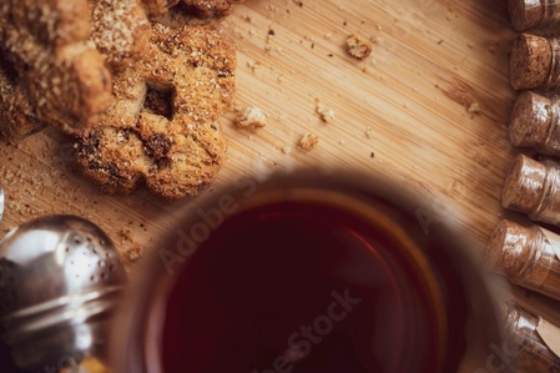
### Looking at this photo, what's the depth of the round cookie seen at column 165, row 117? (in cm) Leave out the unit.
37.0

### What distance separates the point at column 218, row 319 from the camera? (in cm) Leave out the unit.
28.5

### Quick one: the point at column 203, row 298 or the stainless steel utensil seen at column 56, row 296, which is farther out from the camera?
stainless steel utensil seen at column 56, row 296

### Find the depth of the point at column 419, row 112. (in cm) Leave out the unit.
38.2

### how far away is the stainless steel utensil seen at column 56, row 296 from the point at column 203, row 298
(in cm) Leave out the unit.
8.6

